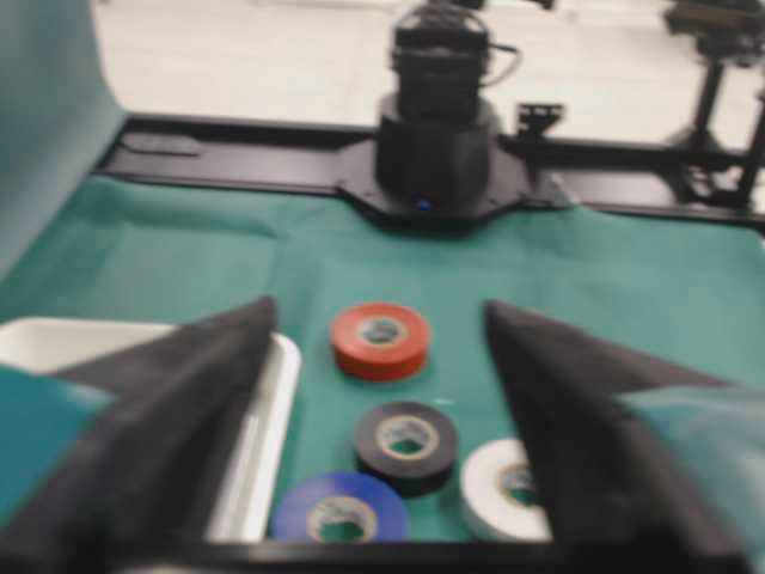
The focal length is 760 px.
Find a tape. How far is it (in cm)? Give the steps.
Position in the image: (332, 501)
Edge pixels: (277, 507), (404, 507)
Apparent size = 404 - 277 = 127 px
Physical size ≈ 7.3 cm
Distance from the camera = focal length × physical size / apparent size = 760 × 7.3 / 127 = 43.7 cm
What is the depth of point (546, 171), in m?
0.879
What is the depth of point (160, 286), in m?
0.680
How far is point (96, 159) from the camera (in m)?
0.865
